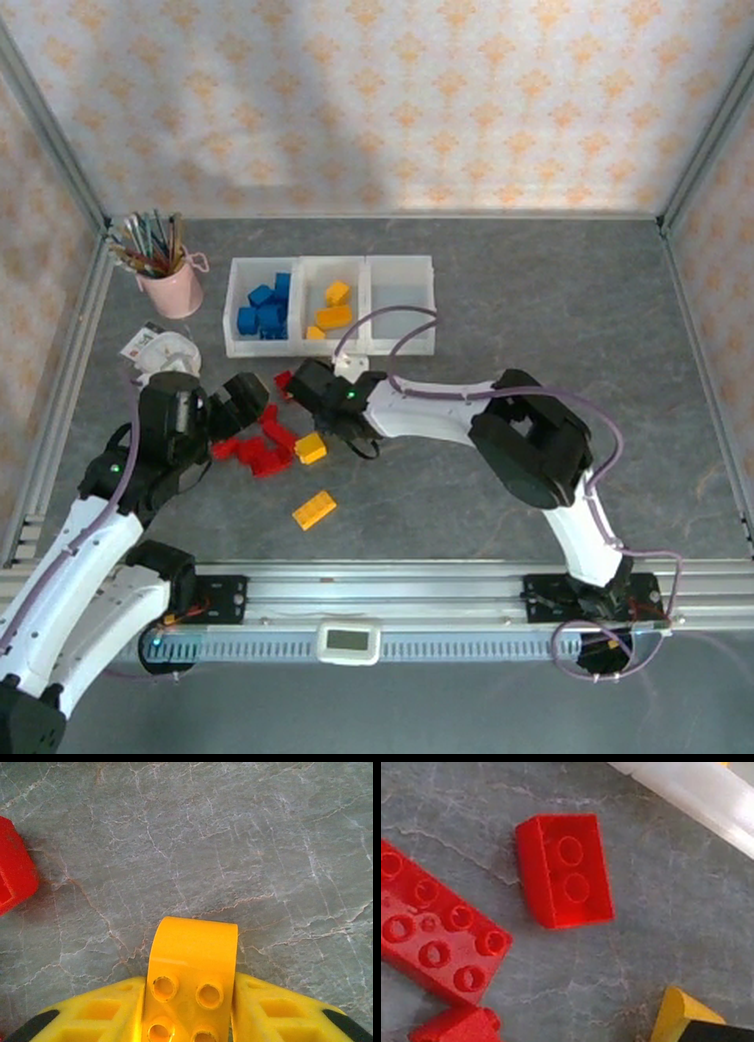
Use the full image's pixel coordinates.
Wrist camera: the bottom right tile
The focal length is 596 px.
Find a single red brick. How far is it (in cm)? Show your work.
Pixel: (562, 868)
Edge pixels: (554, 816), (571, 926)
Size in pixels = √((571 - 554)² + (926 - 816)²) = 111 px
Actual size ≈ 4.7 cm
Distance from the camera = focal length × actual size / size in pixels = 596 × 4.7 / 111 = 25.2 cm
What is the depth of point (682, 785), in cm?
28.0
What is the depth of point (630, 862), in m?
0.300
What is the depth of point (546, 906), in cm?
24.3
